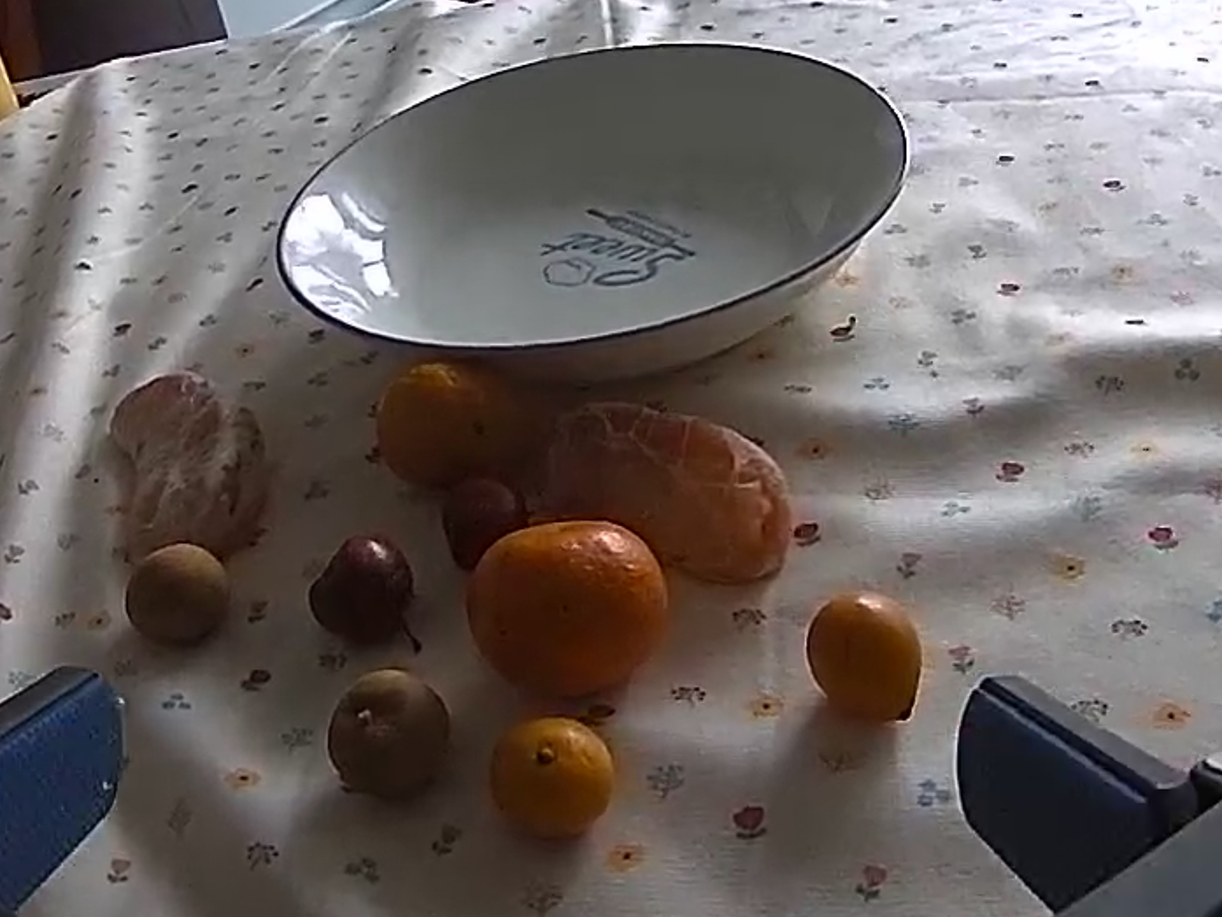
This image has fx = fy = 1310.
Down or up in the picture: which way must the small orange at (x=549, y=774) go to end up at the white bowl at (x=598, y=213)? Up
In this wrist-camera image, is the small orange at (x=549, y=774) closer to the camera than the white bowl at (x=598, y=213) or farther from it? Closer
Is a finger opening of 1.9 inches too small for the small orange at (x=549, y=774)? No
